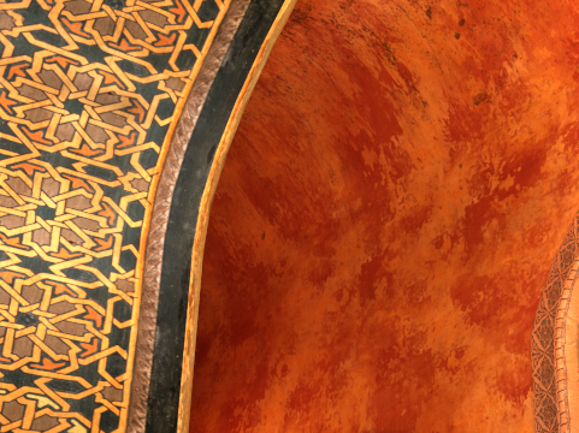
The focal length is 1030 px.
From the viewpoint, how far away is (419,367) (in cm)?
594

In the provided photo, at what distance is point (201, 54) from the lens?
3.84 m

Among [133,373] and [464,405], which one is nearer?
[133,373]

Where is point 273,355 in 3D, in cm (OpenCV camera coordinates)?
(-8, 99, 741)

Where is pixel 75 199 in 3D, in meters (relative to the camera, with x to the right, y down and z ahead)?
(-0.72, -0.06, 3.73)

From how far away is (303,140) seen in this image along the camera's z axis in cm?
705

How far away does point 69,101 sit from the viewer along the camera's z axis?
146 inches

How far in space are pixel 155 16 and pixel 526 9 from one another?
2.52 m

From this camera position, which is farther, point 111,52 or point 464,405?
point 464,405

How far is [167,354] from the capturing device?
3.70 metres

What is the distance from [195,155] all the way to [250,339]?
3964 millimetres

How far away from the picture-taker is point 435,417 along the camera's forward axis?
5686mm

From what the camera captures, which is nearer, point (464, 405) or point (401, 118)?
point (464, 405)

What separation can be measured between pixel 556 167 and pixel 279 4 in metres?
2.19

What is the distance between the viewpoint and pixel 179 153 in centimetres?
392

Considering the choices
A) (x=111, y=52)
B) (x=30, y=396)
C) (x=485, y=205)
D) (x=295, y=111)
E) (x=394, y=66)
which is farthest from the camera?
(x=295, y=111)

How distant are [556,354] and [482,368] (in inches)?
25.6

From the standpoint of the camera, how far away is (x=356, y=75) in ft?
21.3

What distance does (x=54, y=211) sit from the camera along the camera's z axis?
3678 mm

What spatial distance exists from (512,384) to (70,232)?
2584 mm

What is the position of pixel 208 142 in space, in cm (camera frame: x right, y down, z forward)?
(-29, -28, 397)

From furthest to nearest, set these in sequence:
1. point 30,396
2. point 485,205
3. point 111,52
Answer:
point 485,205, point 111,52, point 30,396

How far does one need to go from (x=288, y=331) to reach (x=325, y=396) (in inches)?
30.0
